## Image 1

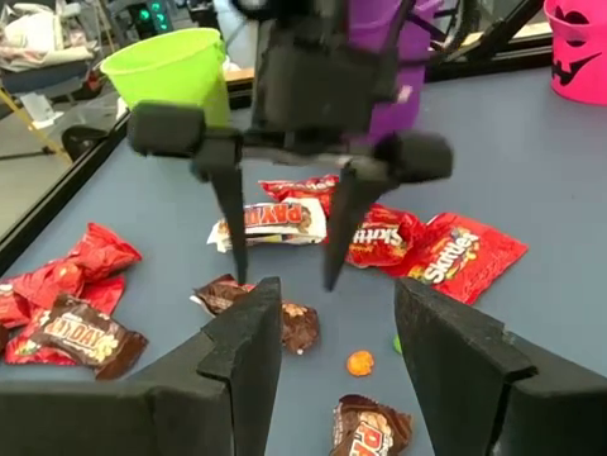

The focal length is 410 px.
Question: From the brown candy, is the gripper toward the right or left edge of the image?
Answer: right

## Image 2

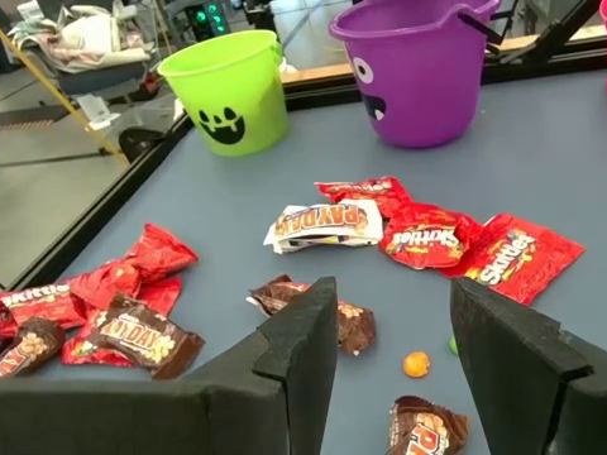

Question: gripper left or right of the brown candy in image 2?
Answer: left

